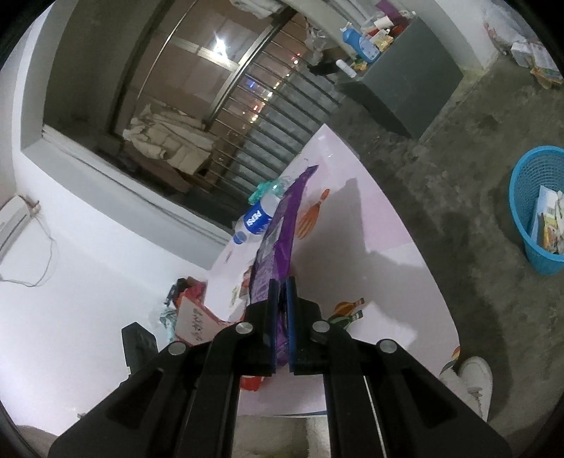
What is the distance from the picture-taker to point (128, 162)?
184.1 centimetres

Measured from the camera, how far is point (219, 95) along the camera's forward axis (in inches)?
77.60

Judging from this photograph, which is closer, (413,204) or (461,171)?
(461,171)

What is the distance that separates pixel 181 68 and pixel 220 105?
2.388ft

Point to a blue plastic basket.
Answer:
[529,197]

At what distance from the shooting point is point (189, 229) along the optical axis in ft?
5.132

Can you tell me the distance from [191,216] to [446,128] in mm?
1642

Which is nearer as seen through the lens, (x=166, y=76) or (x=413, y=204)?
(x=413, y=204)

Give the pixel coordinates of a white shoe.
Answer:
[472, 381]

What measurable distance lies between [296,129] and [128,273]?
2.226 meters

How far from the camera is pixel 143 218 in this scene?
1.358m

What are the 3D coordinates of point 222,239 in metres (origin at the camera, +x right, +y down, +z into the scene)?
(-0.435, 0.052, 1.627)

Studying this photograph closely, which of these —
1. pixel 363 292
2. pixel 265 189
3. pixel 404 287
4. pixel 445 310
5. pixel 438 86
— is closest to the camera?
pixel 445 310

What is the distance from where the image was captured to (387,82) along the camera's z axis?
2.184 feet

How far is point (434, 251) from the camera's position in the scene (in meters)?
0.576

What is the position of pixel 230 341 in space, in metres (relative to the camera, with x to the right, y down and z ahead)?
(-0.018, 0.039, 0.070)

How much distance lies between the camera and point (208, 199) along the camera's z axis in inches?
93.47

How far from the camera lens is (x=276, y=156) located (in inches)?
97.93

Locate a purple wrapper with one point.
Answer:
(279, 239)

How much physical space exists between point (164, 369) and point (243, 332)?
33mm

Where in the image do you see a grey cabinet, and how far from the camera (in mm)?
(405, 88), 671 mm

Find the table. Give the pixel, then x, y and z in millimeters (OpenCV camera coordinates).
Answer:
(370, 246), at (99, 15, 222)
